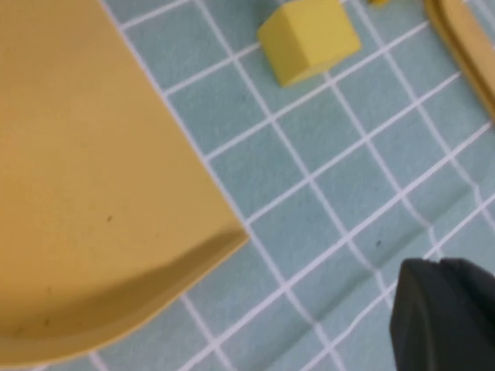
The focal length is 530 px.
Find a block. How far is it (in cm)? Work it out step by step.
Location: (311, 36)
Endpoints: (266, 56), (348, 17)
Span in pixels = √((348 - 266)² + (56 - 17)²) = 91 px
Physical span ≈ 4.8 cm
Distance = focal length · physical span / span in pixels = 530 · 4.8 / 91 = 28.0 cm
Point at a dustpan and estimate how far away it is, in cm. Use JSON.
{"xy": [68, 172], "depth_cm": 25.1}
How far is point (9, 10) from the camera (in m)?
0.256
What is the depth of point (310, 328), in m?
0.278
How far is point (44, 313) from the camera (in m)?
0.235
